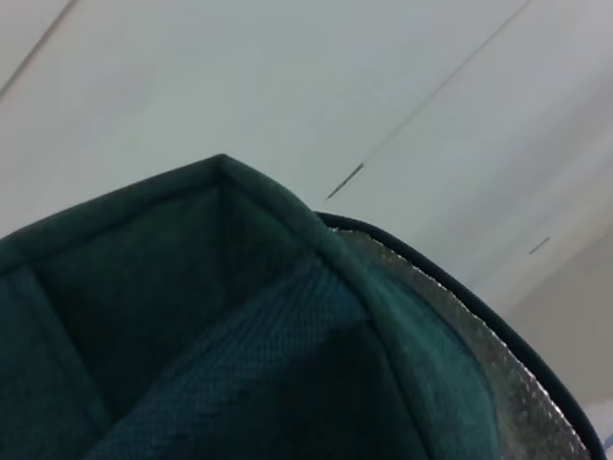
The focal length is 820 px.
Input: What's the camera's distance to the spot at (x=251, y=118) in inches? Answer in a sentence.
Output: From the look of it, the spot at (x=251, y=118) is 21.1 inches from the camera.
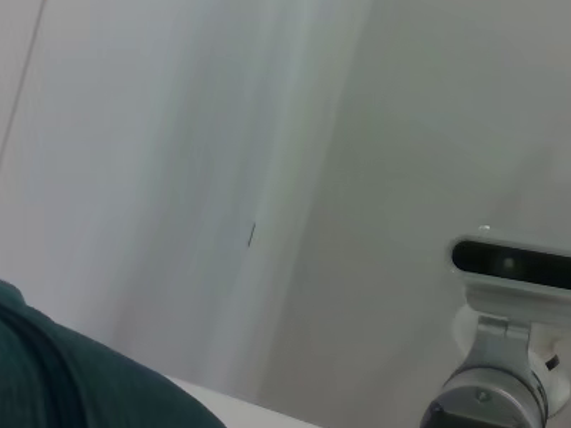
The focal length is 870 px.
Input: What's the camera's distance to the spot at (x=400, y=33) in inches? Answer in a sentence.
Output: From the look of it, the spot at (x=400, y=33) is 67.4 inches from the camera.
